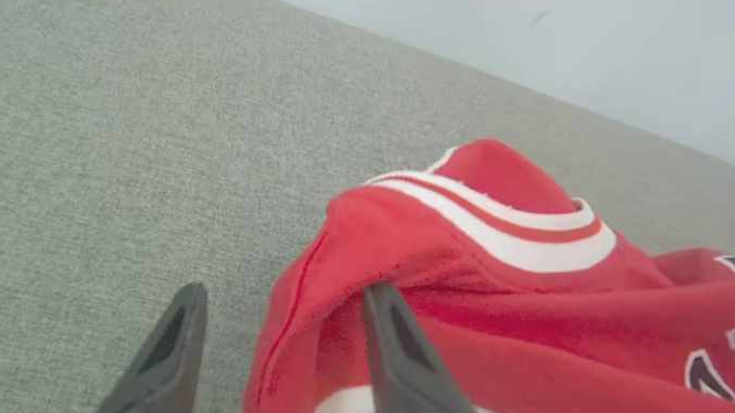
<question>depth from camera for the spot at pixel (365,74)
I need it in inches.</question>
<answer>12.3</answer>
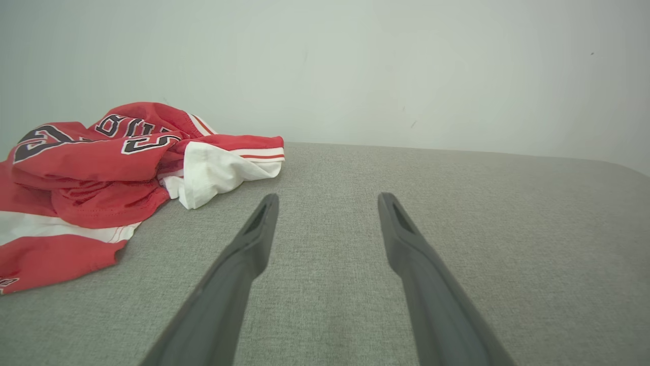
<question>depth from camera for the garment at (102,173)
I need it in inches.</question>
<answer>8.8</answer>
